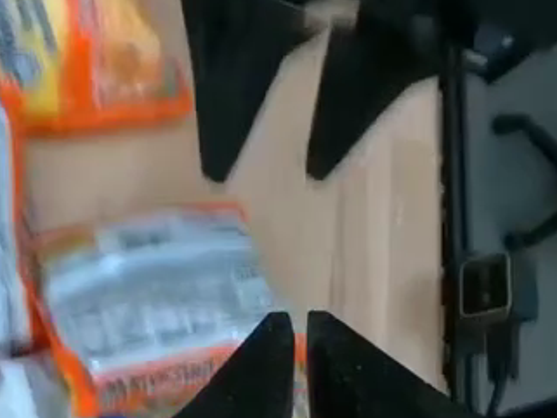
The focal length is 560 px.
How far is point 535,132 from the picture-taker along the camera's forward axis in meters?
1.733

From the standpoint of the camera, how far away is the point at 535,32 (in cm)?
19.0

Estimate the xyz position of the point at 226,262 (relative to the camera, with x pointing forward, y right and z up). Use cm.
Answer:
(32.1, -3.0, -3.1)

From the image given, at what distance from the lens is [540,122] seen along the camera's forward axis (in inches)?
70.19

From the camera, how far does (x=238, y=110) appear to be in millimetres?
218

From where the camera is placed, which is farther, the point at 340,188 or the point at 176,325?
the point at 340,188

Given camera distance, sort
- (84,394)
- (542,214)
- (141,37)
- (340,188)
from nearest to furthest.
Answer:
(84,394) → (141,37) → (340,188) → (542,214)

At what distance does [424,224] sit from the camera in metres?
0.451

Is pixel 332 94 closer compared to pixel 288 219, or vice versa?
pixel 332 94

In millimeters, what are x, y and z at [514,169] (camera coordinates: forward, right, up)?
(1660, 673, 113)

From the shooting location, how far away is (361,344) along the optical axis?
89 millimetres

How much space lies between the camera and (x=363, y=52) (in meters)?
0.272

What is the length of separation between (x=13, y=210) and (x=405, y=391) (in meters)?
0.267

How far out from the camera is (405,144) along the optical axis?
47.5cm

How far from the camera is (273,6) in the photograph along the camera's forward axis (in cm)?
18.5

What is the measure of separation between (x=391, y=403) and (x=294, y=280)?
0.319 meters

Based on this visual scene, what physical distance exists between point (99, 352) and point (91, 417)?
0.033 m

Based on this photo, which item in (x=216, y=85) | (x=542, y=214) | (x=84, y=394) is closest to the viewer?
(x=216, y=85)

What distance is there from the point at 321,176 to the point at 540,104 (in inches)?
68.75

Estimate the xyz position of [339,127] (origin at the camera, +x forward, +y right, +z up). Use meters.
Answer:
(0.280, 0.029, 0.040)

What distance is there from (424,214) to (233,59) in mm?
285

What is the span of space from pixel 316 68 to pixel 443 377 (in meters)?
0.258
